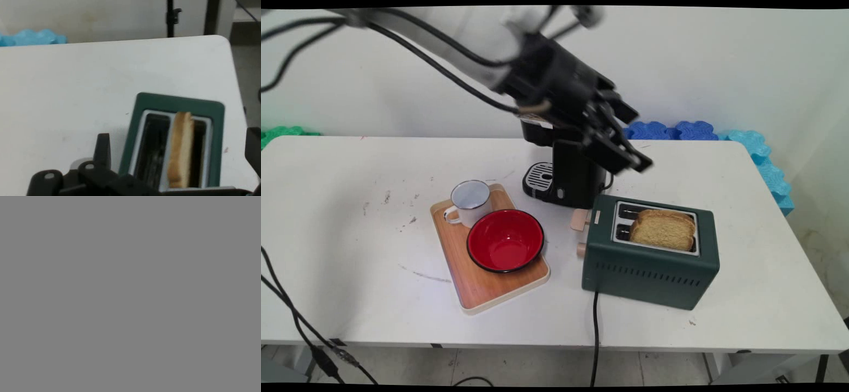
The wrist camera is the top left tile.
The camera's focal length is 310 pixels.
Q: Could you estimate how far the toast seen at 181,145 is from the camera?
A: ~13.9 in.
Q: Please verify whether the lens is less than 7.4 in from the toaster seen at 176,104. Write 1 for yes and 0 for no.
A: 0
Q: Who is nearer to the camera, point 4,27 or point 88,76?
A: Point 88,76.
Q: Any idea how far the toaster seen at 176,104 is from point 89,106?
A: ~10.0 in.
